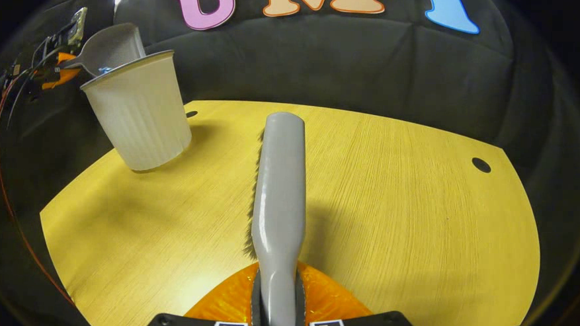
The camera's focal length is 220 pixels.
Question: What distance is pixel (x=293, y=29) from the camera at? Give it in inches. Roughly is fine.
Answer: 19 in

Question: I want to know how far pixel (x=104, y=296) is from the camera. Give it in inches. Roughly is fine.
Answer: 6 in

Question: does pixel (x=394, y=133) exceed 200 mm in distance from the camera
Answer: Yes

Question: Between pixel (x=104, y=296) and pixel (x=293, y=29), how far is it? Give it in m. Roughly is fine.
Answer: 0.73 m

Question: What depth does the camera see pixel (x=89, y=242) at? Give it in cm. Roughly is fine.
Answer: 21 cm

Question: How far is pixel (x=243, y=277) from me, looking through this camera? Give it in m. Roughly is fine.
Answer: 0.11 m

